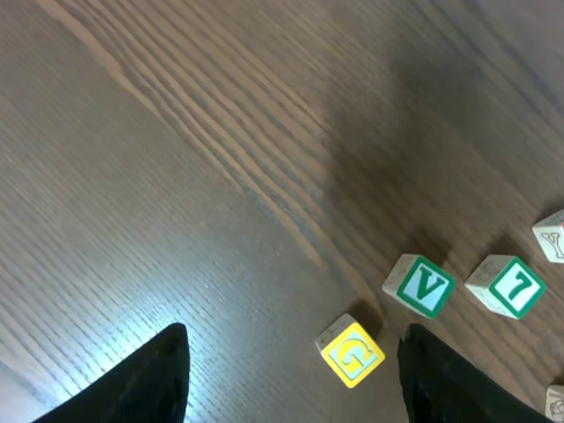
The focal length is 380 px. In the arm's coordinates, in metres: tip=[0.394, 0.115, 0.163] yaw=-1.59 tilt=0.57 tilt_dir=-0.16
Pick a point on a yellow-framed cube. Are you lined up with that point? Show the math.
Yellow-framed cube: pixel (350, 350)
Spot straight below the gripper: (267, 286)
Error right in the picture ≈ 0.051 m
Error up in the picture ≈ -0.036 m
Picture right, in the arm's axes = (cos(yaw), sin(yaw)) = (cos(-1.59), sin(-1.59)) = (-0.019, -1.000)
Picture up, in the arm's axes = (-sin(yaw), cos(yaw)) = (1.000, -0.019)
Move = error right * picture right + error up * picture up = 0.051 * (-0.019, -1.000) + (-0.036) * (1.000, -0.019) = (-0.037, -0.050) m
Goal = tip + move = (0.394, 0.115) + (-0.037, -0.050) = (0.357, 0.065) m
Length of the move = sqrt((-0.037)^2 + (-0.050)^2) = 0.062 m
Lined up (within 0.02 m)? 0.062 >= 0.02, so no
